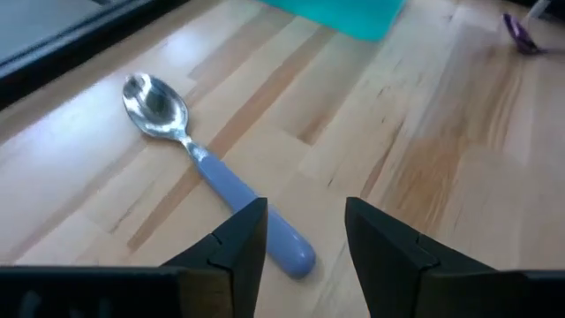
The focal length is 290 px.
With respect to the gripper tips, the lateral displacement of the lavender-handled spoon located at (214,177) is 5 cm to the left.
The forward offset of the lavender-handled spoon located at (214,177) from the gripper's fingertips along the gripper's axis is 6 cm.
